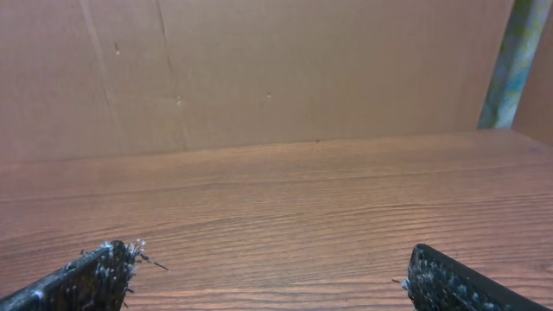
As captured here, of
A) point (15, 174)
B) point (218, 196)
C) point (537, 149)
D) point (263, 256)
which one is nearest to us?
point (263, 256)

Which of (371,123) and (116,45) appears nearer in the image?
(116,45)

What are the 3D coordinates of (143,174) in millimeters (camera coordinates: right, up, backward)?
(-257, -41, -547)

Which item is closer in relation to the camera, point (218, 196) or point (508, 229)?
point (508, 229)

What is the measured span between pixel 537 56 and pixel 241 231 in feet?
2.210

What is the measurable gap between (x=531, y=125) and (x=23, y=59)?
1047 millimetres

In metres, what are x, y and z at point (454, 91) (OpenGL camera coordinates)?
(0.389, 0.136, -0.601)

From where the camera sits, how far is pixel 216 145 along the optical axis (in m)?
0.641

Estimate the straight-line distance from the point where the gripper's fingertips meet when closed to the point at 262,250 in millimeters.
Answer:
266

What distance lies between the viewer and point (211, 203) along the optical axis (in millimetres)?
443

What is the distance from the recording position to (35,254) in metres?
0.366

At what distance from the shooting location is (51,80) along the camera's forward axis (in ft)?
1.877

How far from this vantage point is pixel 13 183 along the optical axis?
0.552 metres

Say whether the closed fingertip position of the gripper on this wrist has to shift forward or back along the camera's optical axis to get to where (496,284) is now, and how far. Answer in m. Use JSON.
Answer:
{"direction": "back", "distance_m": 0.029}

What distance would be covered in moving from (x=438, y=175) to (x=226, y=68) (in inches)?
17.38

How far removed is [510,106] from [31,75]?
1024mm

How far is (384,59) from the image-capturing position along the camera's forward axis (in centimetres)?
57.0

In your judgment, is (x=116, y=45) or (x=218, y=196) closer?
(x=218, y=196)

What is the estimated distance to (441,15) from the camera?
21.13 inches

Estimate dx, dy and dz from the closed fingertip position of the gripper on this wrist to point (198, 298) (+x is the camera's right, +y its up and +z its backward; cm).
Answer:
(-7.9, -11.6, -19.6)

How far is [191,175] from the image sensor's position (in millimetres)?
530

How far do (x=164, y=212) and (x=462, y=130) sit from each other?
0.653 meters

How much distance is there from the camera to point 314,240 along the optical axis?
35.4 centimetres

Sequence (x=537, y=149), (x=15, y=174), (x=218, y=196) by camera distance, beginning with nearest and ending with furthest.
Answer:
(x=218, y=196) < (x=537, y=149) < (x=15, y=174)

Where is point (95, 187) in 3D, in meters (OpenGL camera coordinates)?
(-0.332, -0.061, -0.517)

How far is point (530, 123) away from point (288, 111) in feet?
1.677

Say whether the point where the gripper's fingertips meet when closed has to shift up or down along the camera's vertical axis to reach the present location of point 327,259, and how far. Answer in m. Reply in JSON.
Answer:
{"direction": "down", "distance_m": 0.088}
